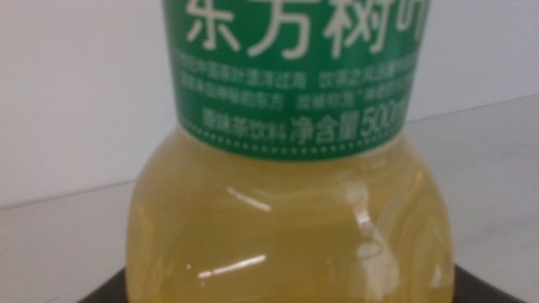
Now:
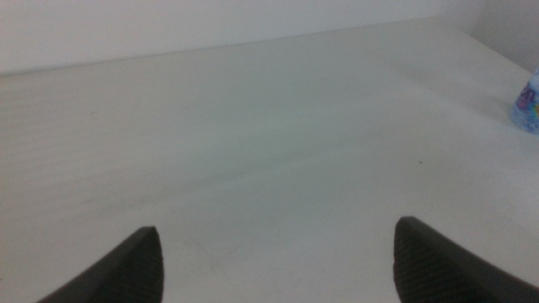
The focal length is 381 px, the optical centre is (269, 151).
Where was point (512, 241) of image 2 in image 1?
out of view
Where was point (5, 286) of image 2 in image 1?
out of view
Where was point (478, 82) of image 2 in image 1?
out of view
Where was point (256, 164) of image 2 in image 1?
out of view
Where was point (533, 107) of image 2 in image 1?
out of view
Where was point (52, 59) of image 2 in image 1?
[27, 196]
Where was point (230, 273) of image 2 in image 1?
out of view
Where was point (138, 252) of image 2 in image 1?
on the gripper
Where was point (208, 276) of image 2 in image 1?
out of view
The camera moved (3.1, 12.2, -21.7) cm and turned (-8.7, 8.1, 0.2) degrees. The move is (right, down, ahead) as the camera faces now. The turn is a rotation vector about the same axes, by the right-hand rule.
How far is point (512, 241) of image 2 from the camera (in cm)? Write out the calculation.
Same point in image 1: out of view, so can't triangulate
Depth ≈ 39.8 cm
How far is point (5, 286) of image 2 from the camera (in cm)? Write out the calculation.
Same point in image 1: out of view, so can't triangulate
Depth ≈ 31.6 cm
